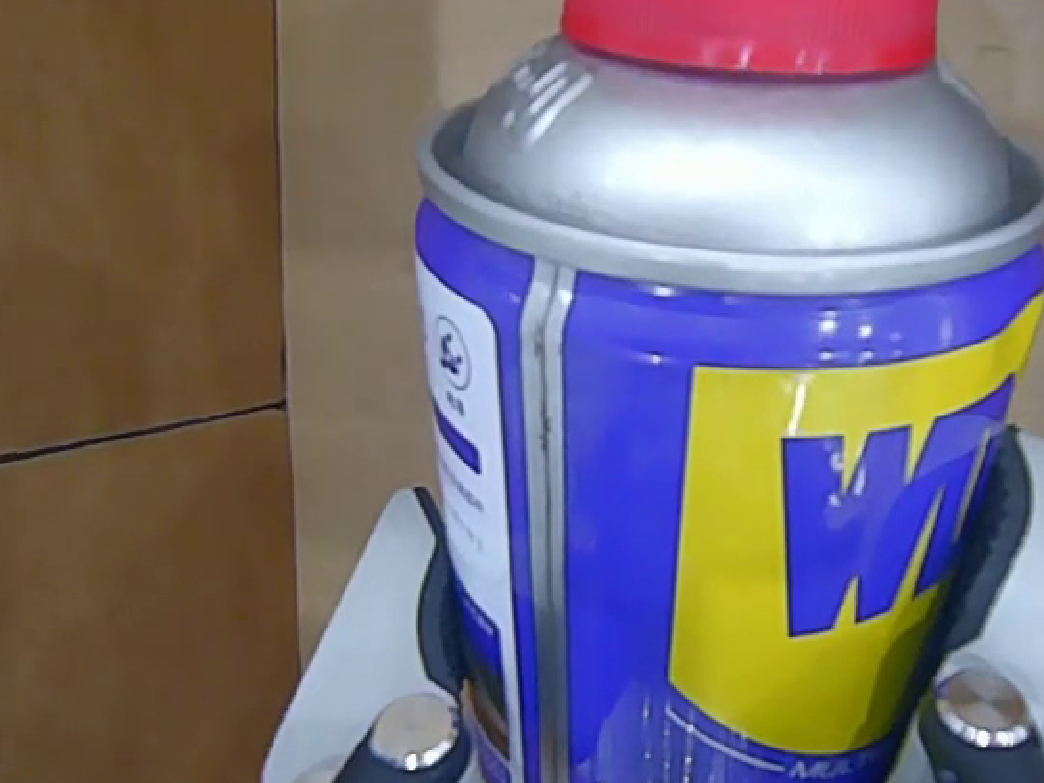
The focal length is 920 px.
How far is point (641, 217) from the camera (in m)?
0.069
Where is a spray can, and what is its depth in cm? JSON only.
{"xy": [732, 258], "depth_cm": 6.7}
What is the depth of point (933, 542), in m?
0.088
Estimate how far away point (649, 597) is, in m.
0.083
